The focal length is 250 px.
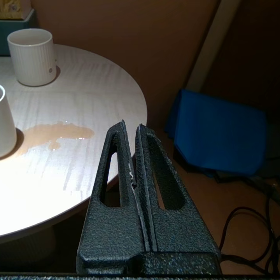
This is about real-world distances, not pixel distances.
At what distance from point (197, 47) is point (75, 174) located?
620 mm

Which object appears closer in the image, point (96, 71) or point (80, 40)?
point (96, 71)

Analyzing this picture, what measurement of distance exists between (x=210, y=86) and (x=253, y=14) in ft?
0.781

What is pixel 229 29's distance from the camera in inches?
29.07

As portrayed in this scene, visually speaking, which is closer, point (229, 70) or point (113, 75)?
point (113, 75)

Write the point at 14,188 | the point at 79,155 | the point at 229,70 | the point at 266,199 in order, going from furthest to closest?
the point at 229,70
the point at 266,199
the point at 79,155
the point at 14,188

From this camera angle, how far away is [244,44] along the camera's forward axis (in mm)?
740

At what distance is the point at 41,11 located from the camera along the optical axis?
2.163ft

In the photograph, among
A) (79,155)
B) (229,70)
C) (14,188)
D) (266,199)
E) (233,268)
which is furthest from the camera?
(229,70)

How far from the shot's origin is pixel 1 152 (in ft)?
1.190

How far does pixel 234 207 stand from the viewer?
0.704 meters

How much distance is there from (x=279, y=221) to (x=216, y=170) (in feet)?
0.660

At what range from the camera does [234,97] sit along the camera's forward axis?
2.820 ft

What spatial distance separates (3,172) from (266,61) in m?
0.765

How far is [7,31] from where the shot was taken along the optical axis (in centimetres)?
57.3

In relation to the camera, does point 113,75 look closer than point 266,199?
Yes

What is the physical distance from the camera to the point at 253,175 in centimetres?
76.5

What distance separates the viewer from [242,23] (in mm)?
710

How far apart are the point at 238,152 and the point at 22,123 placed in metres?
0.610

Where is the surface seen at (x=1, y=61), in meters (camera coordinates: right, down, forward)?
(-0.354, -0.199, 0.598)

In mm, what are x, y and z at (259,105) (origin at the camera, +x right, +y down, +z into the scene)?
(397, -114, 879)

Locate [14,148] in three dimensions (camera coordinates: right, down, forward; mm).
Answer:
(-209, 13, 392)

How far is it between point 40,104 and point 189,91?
19.54 inches
